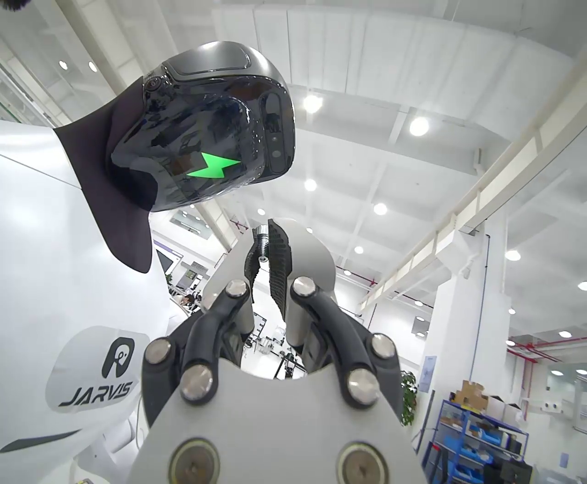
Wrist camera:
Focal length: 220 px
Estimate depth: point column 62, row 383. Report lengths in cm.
13.5 centimetres
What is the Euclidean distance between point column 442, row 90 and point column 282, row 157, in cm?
419.4 centimetres
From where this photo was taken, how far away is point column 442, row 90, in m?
3.076 metres
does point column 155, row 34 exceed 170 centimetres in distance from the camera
yes
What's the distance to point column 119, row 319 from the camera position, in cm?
18.4 centimetres
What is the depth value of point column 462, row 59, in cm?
265.1 centimetres
